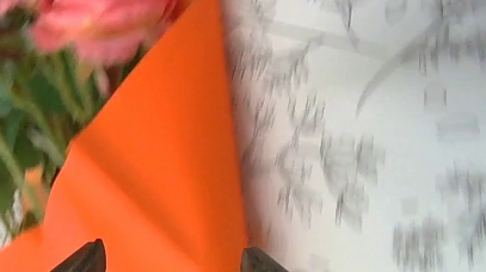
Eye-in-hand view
Query: Sideways, where's the bright orange paper cone compared to the fingertips (millimetres)? Count left as positive.
Result: 11
Query: Distance of the bright orange paper cone from the lens (millimetres)?
Result: 204
